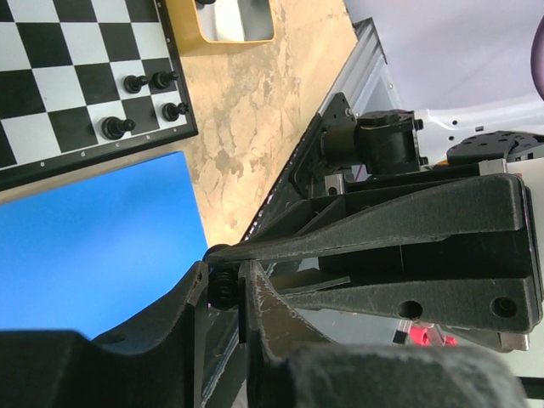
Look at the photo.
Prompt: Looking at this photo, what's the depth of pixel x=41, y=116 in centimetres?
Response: 25.9

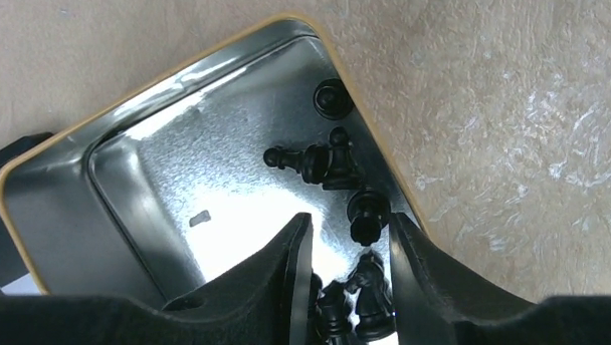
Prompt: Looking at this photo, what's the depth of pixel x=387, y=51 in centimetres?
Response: 16.8

